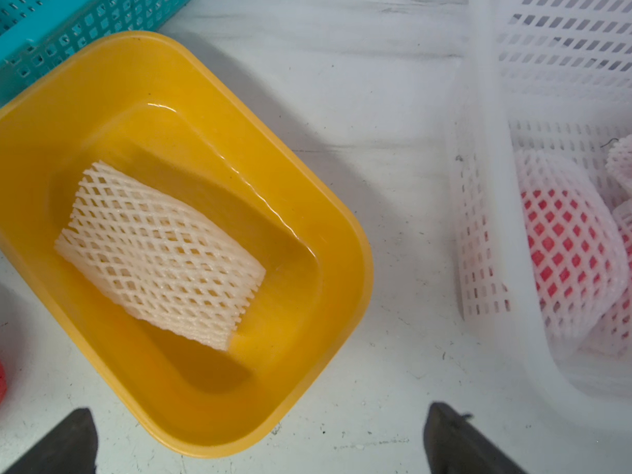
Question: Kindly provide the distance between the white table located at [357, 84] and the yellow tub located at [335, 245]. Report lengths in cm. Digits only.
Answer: 16.1

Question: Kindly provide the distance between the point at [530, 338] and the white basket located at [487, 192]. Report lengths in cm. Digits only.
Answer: 7.1

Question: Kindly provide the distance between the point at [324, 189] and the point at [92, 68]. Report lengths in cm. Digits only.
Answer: 17.9

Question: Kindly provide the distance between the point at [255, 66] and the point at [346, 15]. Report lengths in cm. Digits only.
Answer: 10.7

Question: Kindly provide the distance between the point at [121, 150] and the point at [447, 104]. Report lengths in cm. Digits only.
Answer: 29.1

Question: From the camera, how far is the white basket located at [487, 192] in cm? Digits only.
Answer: 20.9

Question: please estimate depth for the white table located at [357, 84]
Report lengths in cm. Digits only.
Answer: 32.7

